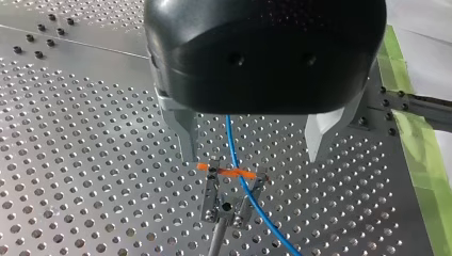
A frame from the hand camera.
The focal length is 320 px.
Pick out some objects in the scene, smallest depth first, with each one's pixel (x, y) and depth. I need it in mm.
- green tape: [422, 154], 430 mm
- green tape: [394, 76], 541 mm

